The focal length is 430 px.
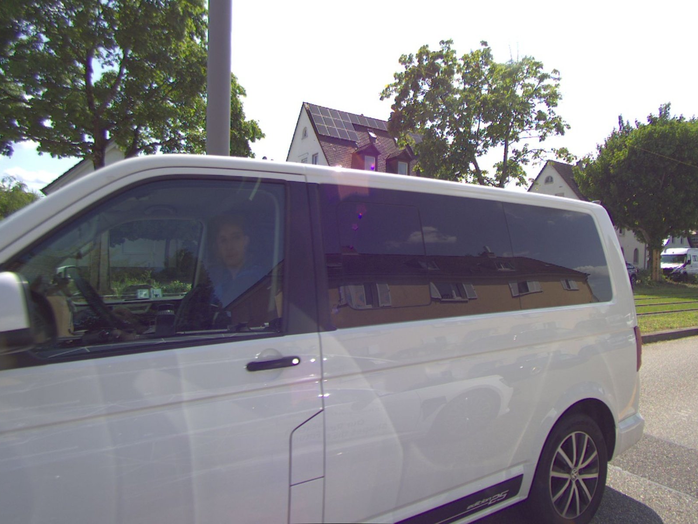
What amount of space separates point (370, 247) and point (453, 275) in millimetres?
499

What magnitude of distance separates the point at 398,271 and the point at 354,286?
0.81 feet

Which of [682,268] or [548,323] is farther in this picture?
[682,268]

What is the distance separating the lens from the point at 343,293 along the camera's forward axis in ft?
7.72

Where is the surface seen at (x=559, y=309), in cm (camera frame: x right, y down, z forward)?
(118, 26, 242)

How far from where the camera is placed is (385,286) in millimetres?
2108

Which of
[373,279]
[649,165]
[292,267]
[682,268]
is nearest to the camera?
[292,267]

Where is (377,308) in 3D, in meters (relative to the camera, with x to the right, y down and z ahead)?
(0.13, 0.21, 2.01)

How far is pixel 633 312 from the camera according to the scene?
9.22 feet

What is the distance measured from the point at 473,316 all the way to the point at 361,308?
542 millimetres

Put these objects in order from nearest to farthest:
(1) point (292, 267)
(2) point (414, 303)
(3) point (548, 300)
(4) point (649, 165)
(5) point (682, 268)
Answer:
(1) point (292, 267), (2) point (414, 303), (3) point (548, 300), (4) point (649, 165), (5) point (682, 268)

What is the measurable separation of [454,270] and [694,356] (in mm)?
7687

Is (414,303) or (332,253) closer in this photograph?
(414,303)

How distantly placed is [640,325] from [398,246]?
180 centimetres

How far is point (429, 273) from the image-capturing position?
1875mm

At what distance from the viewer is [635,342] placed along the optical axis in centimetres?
279

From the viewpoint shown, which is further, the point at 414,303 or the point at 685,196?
the point at 685,196

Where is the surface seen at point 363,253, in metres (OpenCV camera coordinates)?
(0.08, -0.05, 2.35)

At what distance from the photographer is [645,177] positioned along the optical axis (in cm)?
2749

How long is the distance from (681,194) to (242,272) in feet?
117

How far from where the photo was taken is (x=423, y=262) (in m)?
1.96

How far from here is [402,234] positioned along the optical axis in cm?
212

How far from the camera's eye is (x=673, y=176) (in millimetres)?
27470
